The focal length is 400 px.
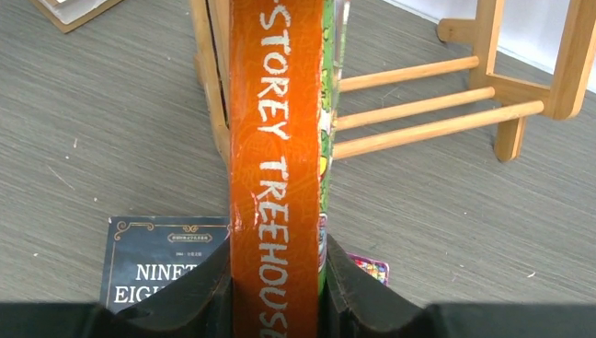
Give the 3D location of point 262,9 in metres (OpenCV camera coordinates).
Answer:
(-0.008, -0.034, 0.088)

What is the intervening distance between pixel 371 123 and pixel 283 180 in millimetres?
418

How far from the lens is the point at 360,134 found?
19.12 inches

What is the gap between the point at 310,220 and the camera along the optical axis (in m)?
0.091

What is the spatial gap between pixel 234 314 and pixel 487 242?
441mm

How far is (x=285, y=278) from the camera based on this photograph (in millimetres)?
93

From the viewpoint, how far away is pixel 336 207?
0.444 metres

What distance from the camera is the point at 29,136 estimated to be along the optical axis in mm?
406

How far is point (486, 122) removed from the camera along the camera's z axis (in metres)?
0.415

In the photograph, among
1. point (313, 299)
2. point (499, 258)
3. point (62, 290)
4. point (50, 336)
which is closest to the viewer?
point (50, 336)

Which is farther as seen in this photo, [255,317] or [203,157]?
[203,157]

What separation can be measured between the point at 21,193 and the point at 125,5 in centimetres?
25.6

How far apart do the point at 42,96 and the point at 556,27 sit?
656mm

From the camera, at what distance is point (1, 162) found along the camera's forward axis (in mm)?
390

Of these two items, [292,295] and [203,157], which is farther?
[203,157]

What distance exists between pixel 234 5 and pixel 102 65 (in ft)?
1.407

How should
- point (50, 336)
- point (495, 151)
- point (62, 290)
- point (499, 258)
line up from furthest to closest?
point (495, 151), point (499, 258), point (62, 290), point (50, 336)

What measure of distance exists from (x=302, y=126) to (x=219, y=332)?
4.9 centimetres

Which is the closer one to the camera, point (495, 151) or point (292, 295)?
point (292, 295)

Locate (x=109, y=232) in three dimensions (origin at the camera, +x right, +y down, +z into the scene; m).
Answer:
(-0.169, 0.057, 0.349)

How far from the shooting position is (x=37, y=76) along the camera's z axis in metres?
0.433

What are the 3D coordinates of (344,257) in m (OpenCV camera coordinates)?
(0.013, 0.026, 0.114)

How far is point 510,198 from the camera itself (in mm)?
495
